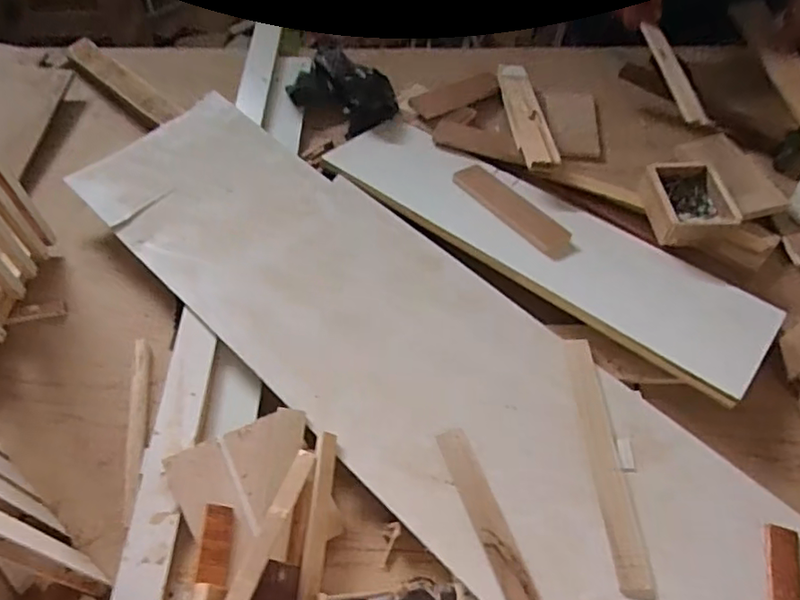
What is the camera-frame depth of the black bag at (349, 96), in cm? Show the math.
Edge pixels: (312, 58), (397, 113)
True size across the view ≈ 17.4 cm
Apparent size = √((397 - 312)² + (113 - 58)²) = 101 px
Focal length ≈ 570 px
Distance = focal length × true size / apparent size = 570 × 17.4 / 101 = 98.2 cm
